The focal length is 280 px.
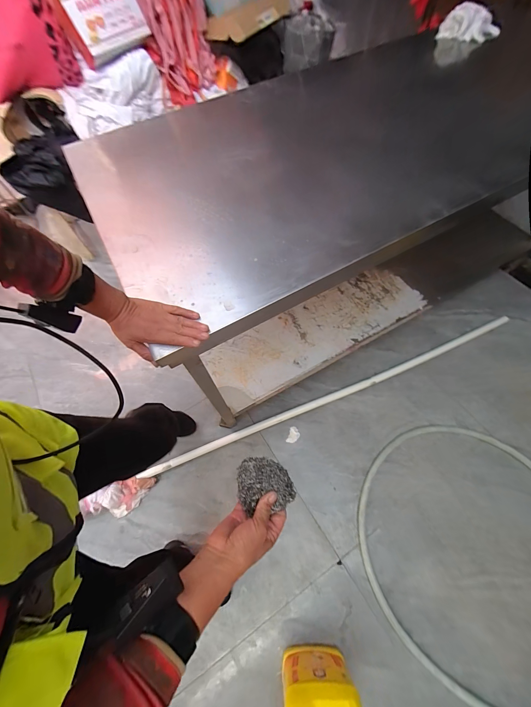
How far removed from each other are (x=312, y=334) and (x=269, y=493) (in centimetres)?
87.0

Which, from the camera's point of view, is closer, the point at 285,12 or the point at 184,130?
the point at 184,130

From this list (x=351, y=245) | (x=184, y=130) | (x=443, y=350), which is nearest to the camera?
(x=351, y=245)

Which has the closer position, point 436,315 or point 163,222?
point 163,222

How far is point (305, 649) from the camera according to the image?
87.5 centimetres

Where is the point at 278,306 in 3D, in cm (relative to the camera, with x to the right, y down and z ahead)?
(2.4, -9.2, 54.2)

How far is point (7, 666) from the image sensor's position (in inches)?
6.80

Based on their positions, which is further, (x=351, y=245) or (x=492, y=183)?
(x=492, y=183)

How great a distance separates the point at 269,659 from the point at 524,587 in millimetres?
926

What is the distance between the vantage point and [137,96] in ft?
4.54

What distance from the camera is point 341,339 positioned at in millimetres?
1190

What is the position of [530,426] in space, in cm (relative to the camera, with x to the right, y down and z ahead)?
(113.3, 31.5, 119.1)

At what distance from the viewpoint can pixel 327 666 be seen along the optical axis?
793 mm

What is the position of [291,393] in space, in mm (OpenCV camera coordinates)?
(120, 189, 1294)

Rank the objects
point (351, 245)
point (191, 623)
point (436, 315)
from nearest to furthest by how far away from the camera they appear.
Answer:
1. point (191, 623)
2. point (351, 245)
3. point (436, 315)

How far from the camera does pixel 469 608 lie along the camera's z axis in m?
0.95

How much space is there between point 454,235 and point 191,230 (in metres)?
1.32

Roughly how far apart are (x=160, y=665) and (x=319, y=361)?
38.71 inches

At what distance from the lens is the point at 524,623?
3.092ft

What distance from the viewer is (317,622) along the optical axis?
0.94 m

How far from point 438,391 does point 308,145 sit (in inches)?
44.42

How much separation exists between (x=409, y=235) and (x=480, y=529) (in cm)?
113.5

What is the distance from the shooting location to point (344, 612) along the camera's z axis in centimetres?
95.7
